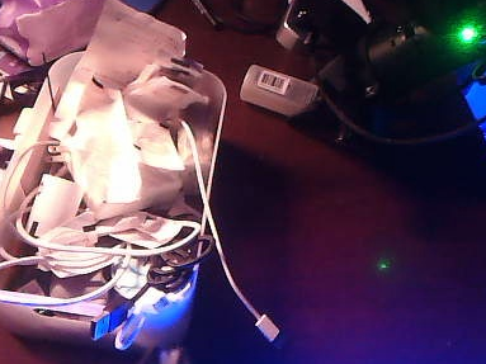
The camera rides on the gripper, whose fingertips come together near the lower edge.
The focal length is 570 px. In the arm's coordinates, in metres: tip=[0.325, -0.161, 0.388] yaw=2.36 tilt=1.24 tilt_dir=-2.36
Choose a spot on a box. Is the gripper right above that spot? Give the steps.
Box: pixel (217, 108)
Spot straight below the gripper: below the picture
Gap right in the picture ≈ 0.011 m
Gap up in the picture ≈ 0.313 m
Picture right, in the arm's axes = (cos(yaw), sin(yaw)) = (cos(2.36), sin(2.36)) = (-0.710, 0.704)
Picture up, in the arm's axes = (-sin(yaw), cos(yaw)) = (-0.704, -0.710)
Move = gap right × picture right + gap up × picture up = 0.011 × (-0.710, 0.704) + 0.313 × (-0.704, -0.710) = (-0.228, -0.214) m
Goal = tip + move = (0.325, -0.161) + (-0.228, -0.214) = (0.097, -0.375) m
Length of the move = √((-0.228)² + (-0.214)²) = 0.313 m
Lined up (within 0.02 m)? 0.313 ≥ 0.02, so no
